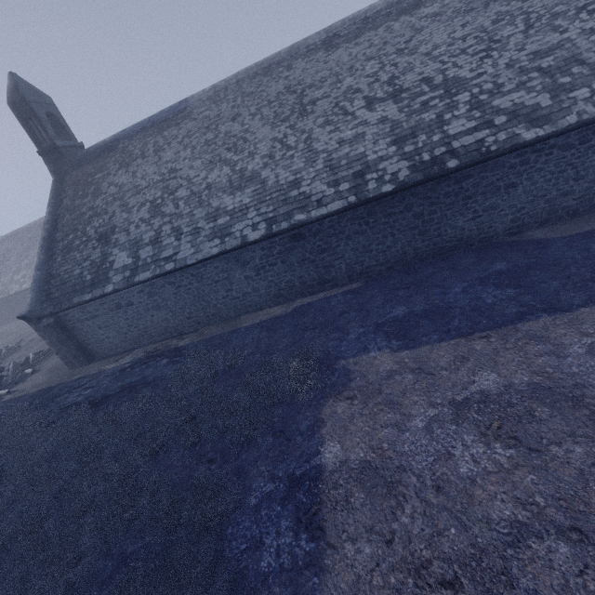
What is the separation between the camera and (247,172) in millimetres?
11836

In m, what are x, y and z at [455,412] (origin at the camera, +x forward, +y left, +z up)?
(5.43, -2.87, -2.09)

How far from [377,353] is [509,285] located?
4.05 meters

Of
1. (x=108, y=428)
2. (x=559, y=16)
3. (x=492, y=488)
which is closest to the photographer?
(x=492, y=488)

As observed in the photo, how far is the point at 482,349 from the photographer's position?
645 cm

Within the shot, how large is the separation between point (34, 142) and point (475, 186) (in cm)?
2066

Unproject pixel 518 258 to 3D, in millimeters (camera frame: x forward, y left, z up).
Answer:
(8883, -6593, 1152)

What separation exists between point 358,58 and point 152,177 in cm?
1010

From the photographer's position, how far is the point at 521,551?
3588 mm

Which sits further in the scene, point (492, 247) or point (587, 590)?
point (492, 247)

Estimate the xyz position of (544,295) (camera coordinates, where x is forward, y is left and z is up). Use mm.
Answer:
(7184, -5960, 56)

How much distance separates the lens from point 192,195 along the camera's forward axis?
40.8ft

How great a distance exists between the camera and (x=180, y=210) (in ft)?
40.7

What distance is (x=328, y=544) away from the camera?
172 inches

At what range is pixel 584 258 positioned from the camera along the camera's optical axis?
7801mm

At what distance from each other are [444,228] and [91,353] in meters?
16.3

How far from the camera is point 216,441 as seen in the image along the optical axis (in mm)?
6938

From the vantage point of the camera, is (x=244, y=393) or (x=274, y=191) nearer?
(x=244, y=393)

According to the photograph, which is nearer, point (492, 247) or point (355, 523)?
point (355, 523)

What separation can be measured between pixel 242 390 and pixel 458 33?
14.4 metres

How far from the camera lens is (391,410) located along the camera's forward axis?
5941mm

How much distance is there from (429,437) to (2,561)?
28.2 ft

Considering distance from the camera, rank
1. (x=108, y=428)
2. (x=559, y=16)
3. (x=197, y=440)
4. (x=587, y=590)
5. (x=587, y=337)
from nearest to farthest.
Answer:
(x=587, y=590) → (x=587, y=337) → (x=197, y=440) → (x=108, y=428) → (x=559, y=16)
